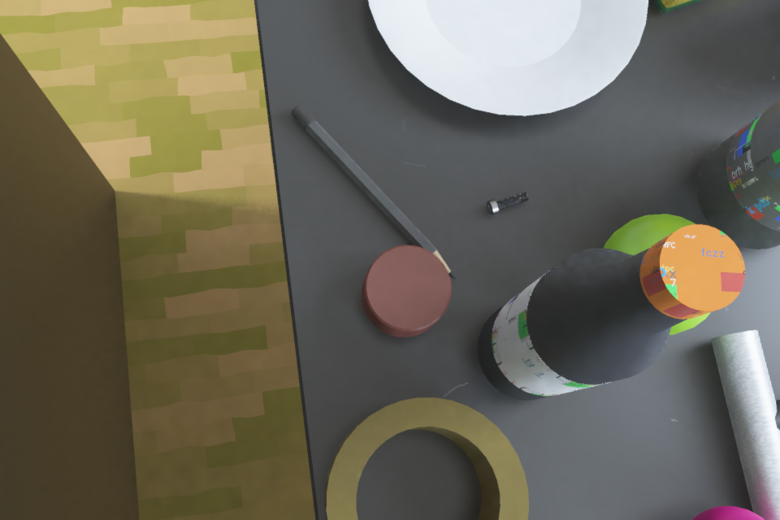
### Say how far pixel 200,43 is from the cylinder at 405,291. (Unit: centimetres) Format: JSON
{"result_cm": 102.3}

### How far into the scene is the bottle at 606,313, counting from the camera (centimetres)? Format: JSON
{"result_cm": 32.6}

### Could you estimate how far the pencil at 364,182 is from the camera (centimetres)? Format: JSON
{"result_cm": 50.7}

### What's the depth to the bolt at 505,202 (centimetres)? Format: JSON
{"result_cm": 51.4}

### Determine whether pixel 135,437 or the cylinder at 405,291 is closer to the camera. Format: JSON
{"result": "cylinder at 405,291"}

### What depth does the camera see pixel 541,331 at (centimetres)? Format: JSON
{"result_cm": 36.6}

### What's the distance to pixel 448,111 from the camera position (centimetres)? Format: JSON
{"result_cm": 53.2}

